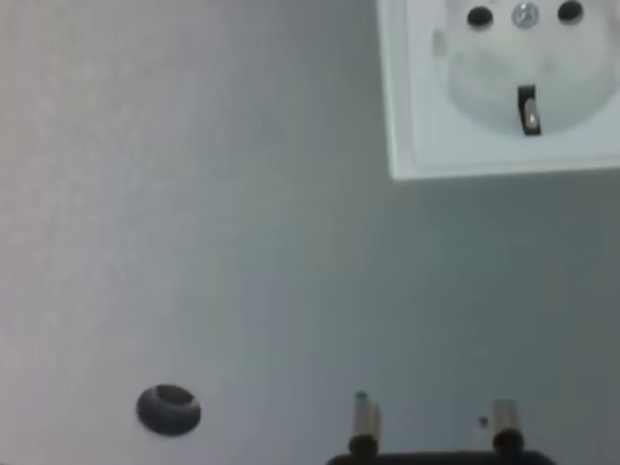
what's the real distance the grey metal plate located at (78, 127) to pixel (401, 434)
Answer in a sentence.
The real-world distance between the grey metal plate located at (78, 127) and pixel (401, 434) is approximately 12 centimetres.
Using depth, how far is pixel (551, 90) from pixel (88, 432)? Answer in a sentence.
In the real scene, pixel (551, 90) and pixel (88, 432) are separated by 18 centimetres, point to point.
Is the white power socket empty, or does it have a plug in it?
The socket is empty, with no plug in it.
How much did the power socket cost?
The photo can't tell us how much the socket cost.
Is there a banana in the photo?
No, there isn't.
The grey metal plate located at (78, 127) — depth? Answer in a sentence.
The grey metal plate located at (78, 127) has a depth from the camera of 30 centimetres.
